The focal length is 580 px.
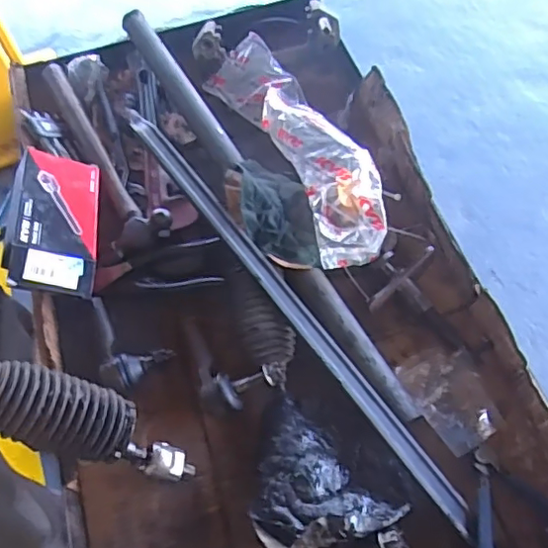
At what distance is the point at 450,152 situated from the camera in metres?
1.752

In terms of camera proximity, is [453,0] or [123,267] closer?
[123,267]

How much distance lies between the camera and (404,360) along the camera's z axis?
0.613 m

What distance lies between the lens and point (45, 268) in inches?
23.54

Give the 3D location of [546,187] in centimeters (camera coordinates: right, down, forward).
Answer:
(81.7, -26.0, 172.6)

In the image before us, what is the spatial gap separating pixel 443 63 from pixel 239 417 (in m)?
1.743

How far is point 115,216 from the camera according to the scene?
28.08 inches

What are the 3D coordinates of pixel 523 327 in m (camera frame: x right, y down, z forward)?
(0.624, 0.135, 1.437)

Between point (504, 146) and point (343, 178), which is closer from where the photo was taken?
point (343, 178)

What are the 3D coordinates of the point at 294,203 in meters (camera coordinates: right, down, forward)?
(0.023, -0.080, 0.652)

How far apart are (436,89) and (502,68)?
270 millimetres

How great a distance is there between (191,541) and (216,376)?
0.154 metres

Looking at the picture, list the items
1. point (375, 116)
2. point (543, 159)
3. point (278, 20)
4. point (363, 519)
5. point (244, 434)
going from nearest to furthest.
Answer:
point (363, 519)
point (244, 434)
point (375, 116)
point (278, 20)
point (543, 159)

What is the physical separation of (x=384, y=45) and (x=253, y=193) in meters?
1.555

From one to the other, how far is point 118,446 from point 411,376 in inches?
11.65

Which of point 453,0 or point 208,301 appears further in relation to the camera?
point 453,0

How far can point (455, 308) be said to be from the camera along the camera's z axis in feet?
2.057

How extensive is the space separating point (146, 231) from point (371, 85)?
1.147 feet

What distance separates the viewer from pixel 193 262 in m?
0.674

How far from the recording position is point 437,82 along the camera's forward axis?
1923 millimetres

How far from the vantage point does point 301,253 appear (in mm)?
627

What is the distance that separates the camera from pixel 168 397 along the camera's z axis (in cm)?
61.6

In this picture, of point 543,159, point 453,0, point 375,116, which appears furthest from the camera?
point 453,0
